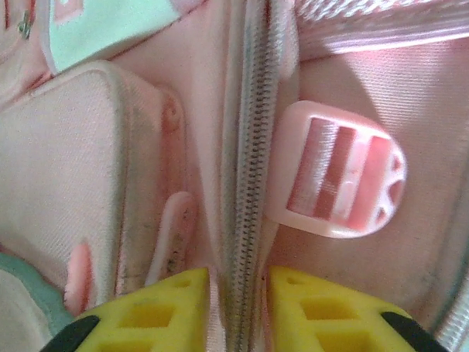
The gap from the gripper tips to the soft pink backpack at (296, 119) is around 5 cm.
